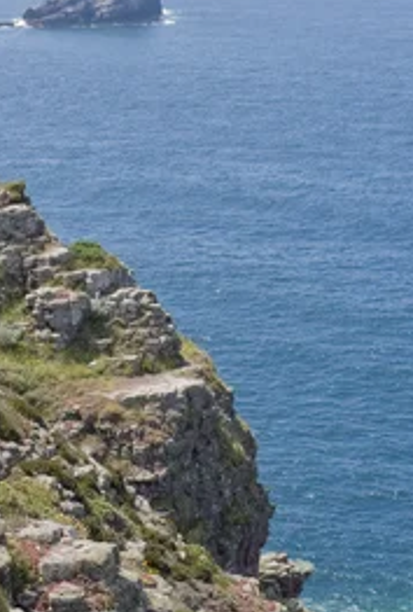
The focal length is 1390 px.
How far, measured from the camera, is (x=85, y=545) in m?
27.5

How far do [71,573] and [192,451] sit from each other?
28.4 m

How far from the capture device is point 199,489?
54.8 m

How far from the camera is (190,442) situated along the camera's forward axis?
54.5m

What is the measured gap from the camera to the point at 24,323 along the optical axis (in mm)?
57858

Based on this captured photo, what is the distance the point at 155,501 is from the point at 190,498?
274 cm

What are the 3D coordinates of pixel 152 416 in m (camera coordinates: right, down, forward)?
(-2.06, 4.25, 53.08)

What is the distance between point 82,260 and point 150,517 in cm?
1928

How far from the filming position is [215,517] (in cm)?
5573

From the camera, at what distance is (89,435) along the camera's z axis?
171 feet

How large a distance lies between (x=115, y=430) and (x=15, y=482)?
16.4 m

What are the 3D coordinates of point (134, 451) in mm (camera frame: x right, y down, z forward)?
(-2704, 5444, 51593)

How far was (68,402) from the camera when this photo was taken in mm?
53557

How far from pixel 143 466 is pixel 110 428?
1.94 metres

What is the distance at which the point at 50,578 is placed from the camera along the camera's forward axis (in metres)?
26.2

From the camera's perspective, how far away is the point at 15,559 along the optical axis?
26440mm

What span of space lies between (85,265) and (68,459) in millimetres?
20111

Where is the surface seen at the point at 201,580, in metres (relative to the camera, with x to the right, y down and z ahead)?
(-0.12, 7.45, 37.29)
